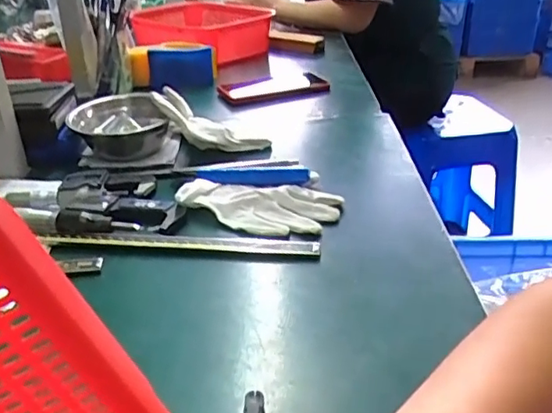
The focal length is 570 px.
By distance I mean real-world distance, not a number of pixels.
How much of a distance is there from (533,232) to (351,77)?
63.06 inches

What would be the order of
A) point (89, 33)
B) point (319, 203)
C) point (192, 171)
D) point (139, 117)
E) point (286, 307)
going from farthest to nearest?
point (89, 33) > point (139, 117) > point (192, 171) > point (319, 203) > point (286, 307)

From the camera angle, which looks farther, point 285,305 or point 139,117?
point 139,117

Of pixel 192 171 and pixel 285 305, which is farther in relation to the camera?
pixel 192 171

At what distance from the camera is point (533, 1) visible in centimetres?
235.6

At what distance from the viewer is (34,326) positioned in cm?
24.2

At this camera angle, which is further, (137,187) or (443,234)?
(137,187)

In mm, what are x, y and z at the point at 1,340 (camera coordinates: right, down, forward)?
(-120, 58, 243)

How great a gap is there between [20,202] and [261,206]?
0.760 feet

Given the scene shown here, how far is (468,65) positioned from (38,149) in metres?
2.309

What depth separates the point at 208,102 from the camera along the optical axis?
0.805m

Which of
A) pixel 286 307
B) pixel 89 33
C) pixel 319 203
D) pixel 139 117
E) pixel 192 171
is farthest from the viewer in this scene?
pixel 89 33

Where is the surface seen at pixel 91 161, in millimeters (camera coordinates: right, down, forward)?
(-209, -51, 634)

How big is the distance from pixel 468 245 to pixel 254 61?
466mm

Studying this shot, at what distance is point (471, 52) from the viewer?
2495 mm

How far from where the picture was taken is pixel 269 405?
0.348 m

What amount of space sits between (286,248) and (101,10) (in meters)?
0.494

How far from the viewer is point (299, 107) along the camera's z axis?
793mm

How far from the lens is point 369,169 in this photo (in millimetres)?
600

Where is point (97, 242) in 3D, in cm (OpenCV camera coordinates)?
(-15.6, 3.2, 49.0)

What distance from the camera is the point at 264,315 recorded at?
415 mm

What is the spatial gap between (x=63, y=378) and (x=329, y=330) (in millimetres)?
208

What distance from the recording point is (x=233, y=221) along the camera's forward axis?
1.692 feet
